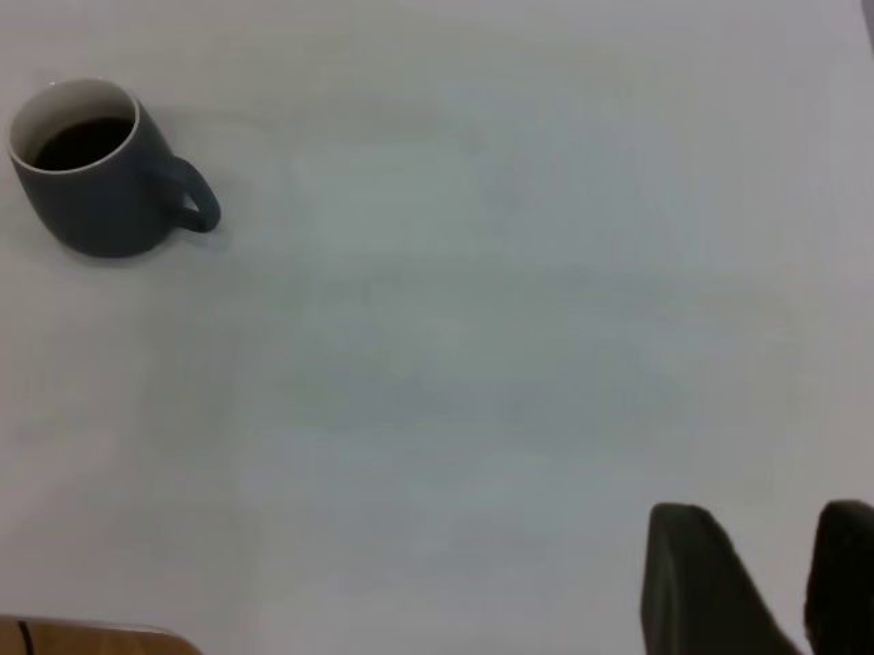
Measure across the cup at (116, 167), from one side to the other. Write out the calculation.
True span ~ 9.9 cm
Edges: (47, 226), (160, 131)
Span in pixels = sqrt((160 - 47)**2 + (226 - 131)**2) = 148 px
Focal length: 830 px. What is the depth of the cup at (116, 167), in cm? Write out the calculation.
Distance from the camera = focal length * true span / span in pixels = 830 * 9.9 / 148 = 55.5 cm
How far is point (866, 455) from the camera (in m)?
0.504
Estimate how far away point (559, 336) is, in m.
0.545
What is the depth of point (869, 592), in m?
0.112
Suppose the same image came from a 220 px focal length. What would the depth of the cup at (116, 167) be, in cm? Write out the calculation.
Distance from the camera = focal length * true span / span in pixels = 220 * 9.9 / 148 = 14.7 cm
